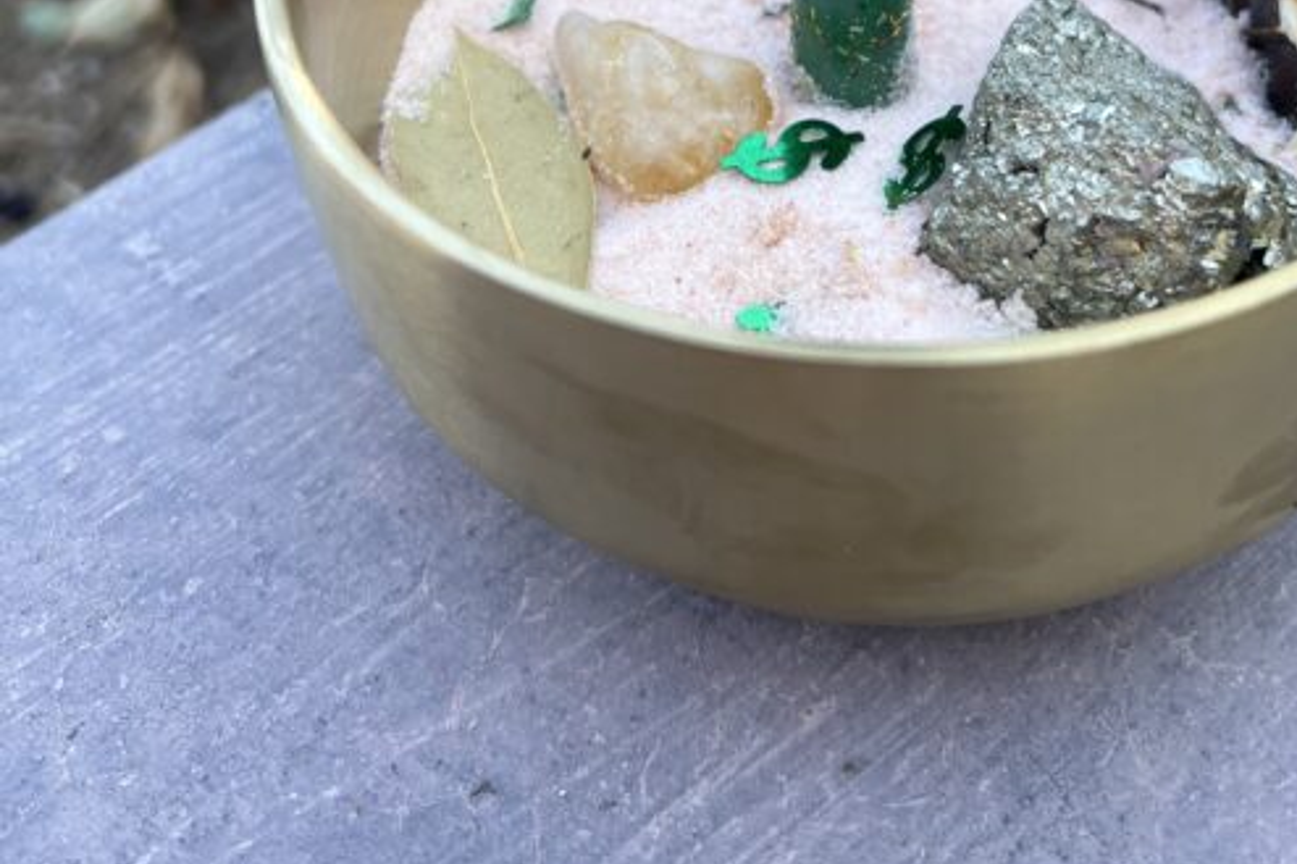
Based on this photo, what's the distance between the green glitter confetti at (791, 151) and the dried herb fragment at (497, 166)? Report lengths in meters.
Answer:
roughly 0.028 m
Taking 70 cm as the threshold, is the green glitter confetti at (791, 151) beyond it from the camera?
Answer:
no
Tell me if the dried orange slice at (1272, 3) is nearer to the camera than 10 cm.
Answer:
no
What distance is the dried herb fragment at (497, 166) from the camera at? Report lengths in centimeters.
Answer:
It's about 27.8 cm away.
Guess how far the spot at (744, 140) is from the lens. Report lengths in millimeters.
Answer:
286 mm from the camera.
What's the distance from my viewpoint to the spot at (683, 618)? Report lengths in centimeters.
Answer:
27.3 cm or so.
